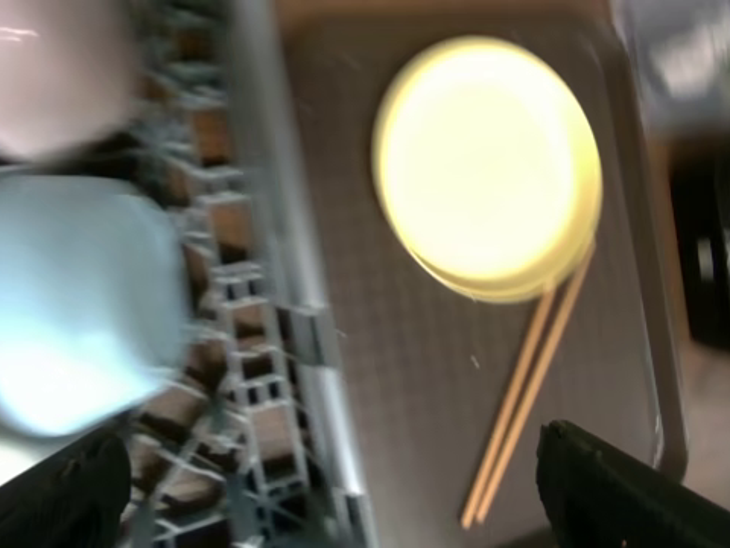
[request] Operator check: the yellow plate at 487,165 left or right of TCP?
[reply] right
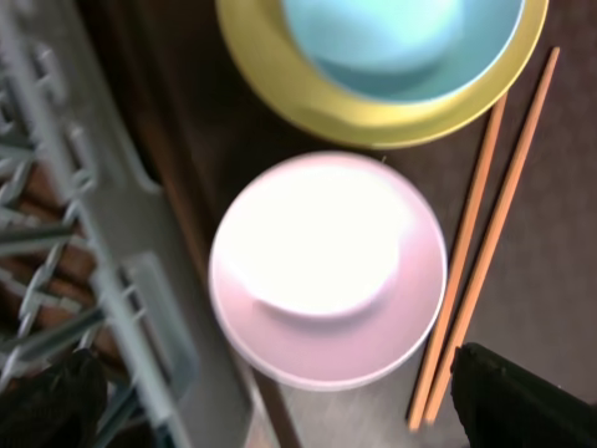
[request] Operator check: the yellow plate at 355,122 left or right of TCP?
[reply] right
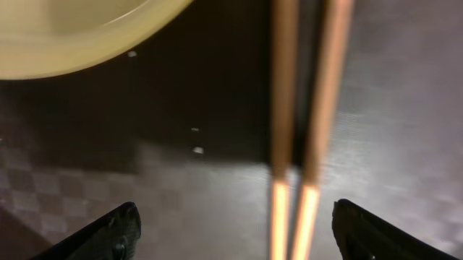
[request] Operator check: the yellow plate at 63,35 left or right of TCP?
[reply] left
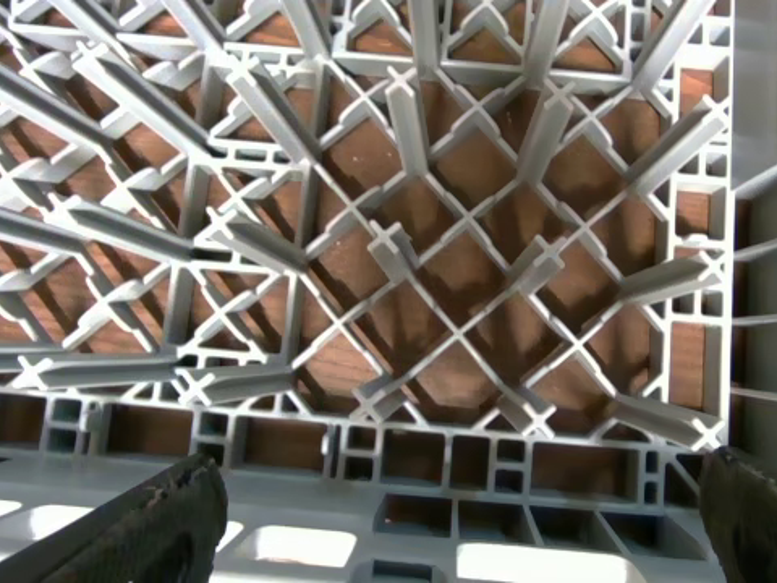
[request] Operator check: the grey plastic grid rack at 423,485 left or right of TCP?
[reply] left
